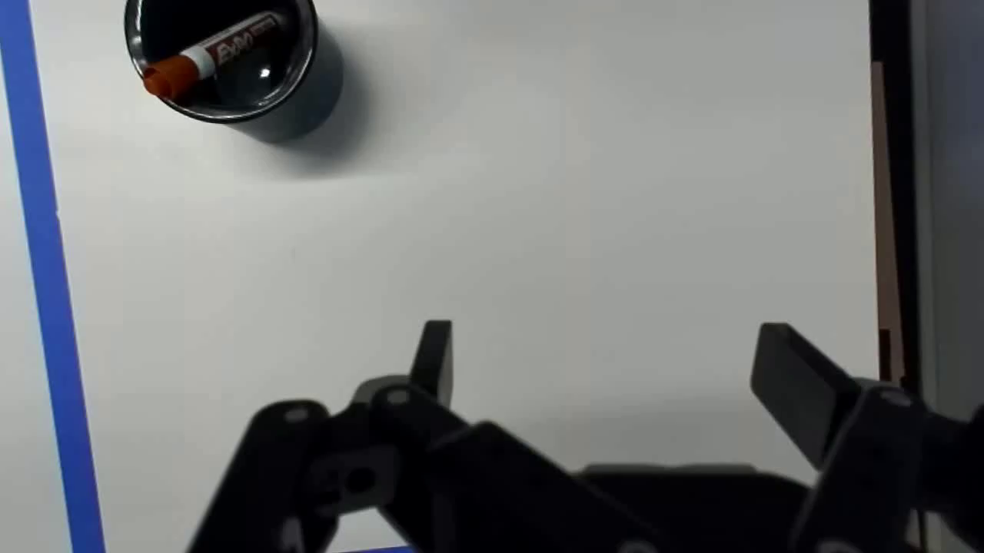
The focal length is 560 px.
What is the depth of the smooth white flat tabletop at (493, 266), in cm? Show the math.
True size ≈ 59.9 cm
Endpoints: (69, 277), (872, 257)
Apparent size = √((872 - 69)² + (277 - 257)²) = 803 px
Depth = focal length · true size / apparent size = 560 · 59.9 / 803 = 41.8 cm
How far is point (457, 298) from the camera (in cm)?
42.3
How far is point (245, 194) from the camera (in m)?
0.408
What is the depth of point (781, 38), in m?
0.418
